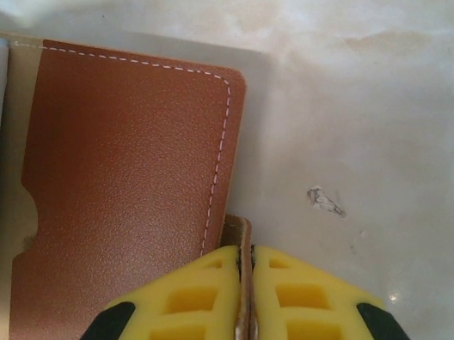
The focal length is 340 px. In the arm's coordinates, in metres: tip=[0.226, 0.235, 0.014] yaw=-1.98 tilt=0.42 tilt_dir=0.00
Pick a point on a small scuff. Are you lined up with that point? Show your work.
Small scuff: at (324, 201)
Going straight down, the gripper lands at: (250, 257)
Offset right in the picture ≈ 0.021 m
Offset up in the picture ≈ 0.018 m
Picture right, in the arm's axes = (cos(yaw), sin(yaw)) = (cos(-1.98), sin(-1.98)) = (-0.398, -0.917)
Picture up, in the arm's axes = (-sin(yaw), cos(yaw)) = (0.917, -0.398)
Move = offset right × picture right + offset up × picture up = 0.021 × (-0.398, -0.917) + 0.018 × (0.917, -0.398) = (0.008, -0.026) m
New position = tip + move = (0.226, 0.235) + (0.008, -0.026) = (0.234, 0.209) m
Length of the move = √(0.008² + (-0.026)²) = 0.027 m
Lined up (within 0.02 m)? 0.027 ≥ 0.02, so no
